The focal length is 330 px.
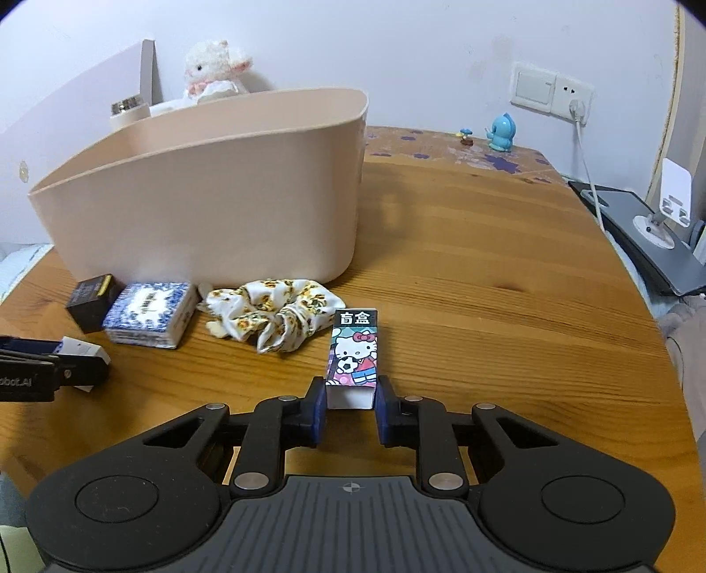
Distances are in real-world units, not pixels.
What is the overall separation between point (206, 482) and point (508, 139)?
626 mm

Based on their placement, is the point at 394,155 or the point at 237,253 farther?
the point at 394,155

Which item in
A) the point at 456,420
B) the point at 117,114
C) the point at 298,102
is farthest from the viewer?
the point at 117,114

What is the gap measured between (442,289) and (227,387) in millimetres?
164

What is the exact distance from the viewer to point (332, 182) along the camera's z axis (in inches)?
6.89

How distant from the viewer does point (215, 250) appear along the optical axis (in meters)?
0.198

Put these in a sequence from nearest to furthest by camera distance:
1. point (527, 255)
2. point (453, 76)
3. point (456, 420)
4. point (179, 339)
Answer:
point (456, 420), point (179, 339), point (527, 255), point (453, 76)

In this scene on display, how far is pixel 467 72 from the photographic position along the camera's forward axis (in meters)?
0.473

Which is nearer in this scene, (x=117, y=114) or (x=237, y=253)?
(x=237, y=253)

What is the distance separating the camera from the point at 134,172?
0.492 ft

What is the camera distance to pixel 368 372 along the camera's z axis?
0.458 feet

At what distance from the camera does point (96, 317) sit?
20.1 cm

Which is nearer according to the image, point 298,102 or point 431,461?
point 431,461

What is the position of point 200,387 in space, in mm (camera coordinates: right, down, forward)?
(-91, 47, 179)

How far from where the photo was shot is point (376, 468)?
0.146 metres

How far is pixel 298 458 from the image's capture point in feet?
0.493

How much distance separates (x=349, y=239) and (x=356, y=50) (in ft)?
1.703

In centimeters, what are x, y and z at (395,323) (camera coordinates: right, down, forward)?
(2.8, 1.0, 21.4)

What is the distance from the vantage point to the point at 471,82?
1.594ft

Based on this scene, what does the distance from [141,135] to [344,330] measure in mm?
366

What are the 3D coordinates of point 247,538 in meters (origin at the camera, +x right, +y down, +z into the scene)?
(-0.017, 0.036, 0.041)

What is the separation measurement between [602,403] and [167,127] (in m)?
0.491

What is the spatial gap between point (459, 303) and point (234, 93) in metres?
0.562
